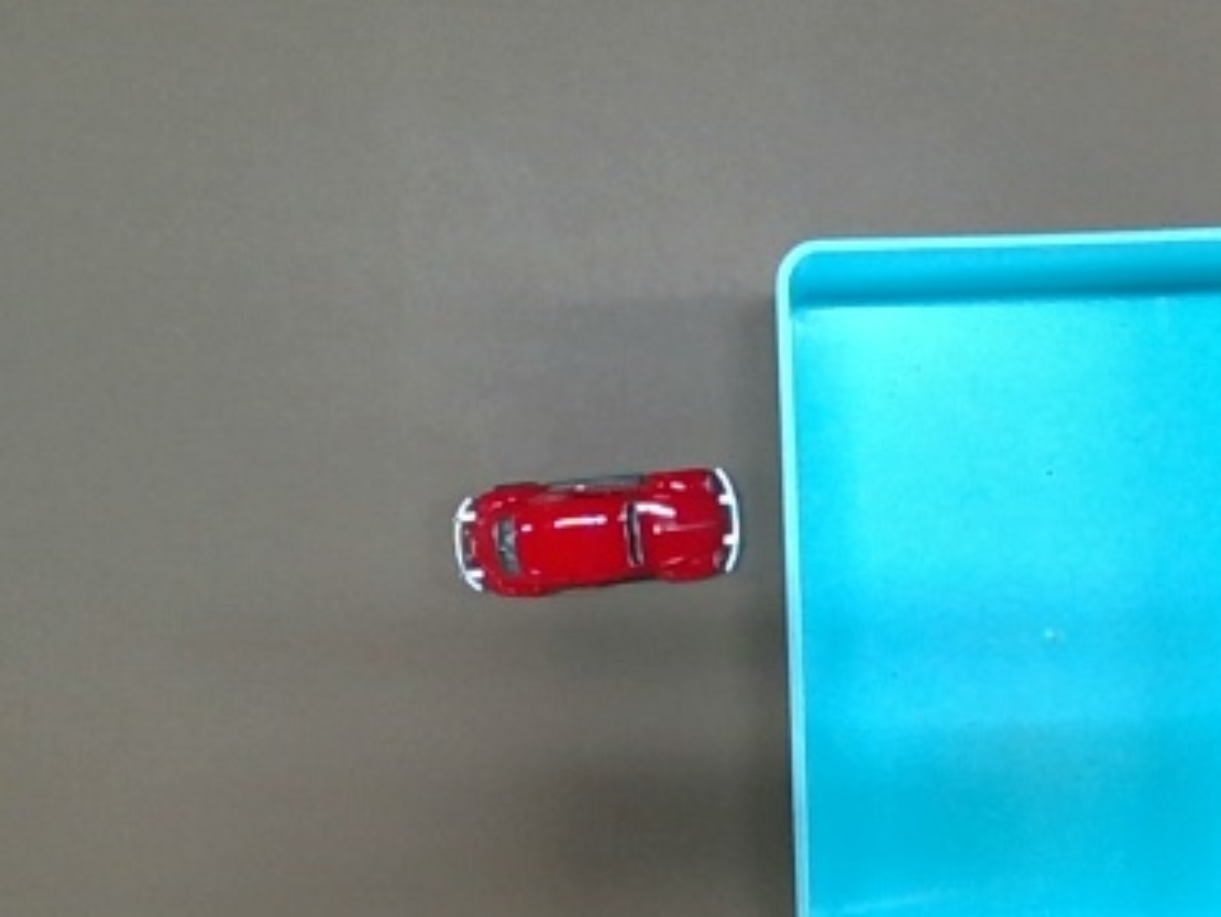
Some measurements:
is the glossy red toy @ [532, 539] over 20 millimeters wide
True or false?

True.

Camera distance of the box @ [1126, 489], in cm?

54.1 centimeters.

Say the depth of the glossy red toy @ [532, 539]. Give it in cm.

50.2 centimeters.

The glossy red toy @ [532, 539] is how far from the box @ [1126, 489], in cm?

25.0 centimeters.

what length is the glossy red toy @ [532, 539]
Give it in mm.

117 millimeters.

